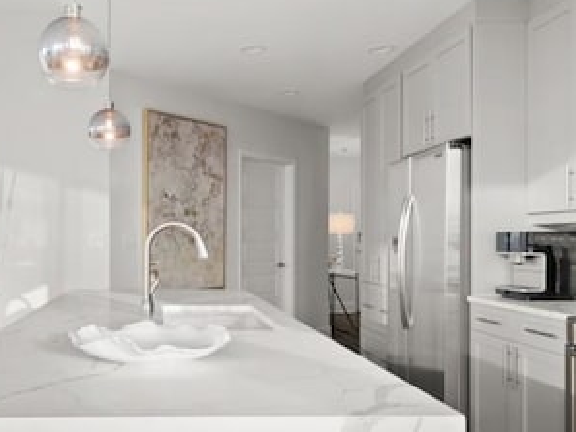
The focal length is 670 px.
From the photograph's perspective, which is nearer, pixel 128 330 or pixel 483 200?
pixel 128 330

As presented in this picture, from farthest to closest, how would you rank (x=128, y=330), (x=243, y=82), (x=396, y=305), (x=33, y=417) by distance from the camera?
1. (x=243, y=82)
2. (x=396, y=305)
3. (x=128, y=330)
4. (x=33, y=417)

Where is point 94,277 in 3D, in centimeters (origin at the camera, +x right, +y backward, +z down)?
(-142, -477, 46)

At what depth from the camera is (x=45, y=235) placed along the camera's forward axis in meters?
4.66

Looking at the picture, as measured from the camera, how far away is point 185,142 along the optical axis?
6313 millimetres

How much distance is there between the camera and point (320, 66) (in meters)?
5.68

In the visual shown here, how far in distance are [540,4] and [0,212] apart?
3588 mm

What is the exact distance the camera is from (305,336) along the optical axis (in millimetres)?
2067

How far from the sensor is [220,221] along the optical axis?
666 centimetres

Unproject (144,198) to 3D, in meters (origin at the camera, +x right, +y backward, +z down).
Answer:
(-1.27, -5.82, -0.15)

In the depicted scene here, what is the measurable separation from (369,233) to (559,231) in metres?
2.29

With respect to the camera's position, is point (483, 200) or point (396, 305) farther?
point (396, 305)

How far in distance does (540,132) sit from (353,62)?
6.51ft

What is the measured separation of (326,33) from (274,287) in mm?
3439

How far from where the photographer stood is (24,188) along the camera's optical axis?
4588mm

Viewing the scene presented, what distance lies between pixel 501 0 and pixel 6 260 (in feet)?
11.6

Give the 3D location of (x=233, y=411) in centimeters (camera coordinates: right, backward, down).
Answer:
(-9, -114, 34)

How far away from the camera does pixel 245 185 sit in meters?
7.31

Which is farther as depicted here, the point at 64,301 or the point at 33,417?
the point at 64,301

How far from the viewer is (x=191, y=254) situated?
21.2 feet

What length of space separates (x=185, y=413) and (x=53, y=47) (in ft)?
4.89

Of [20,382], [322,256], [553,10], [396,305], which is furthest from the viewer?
[322,256]

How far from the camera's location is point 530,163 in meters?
4.04
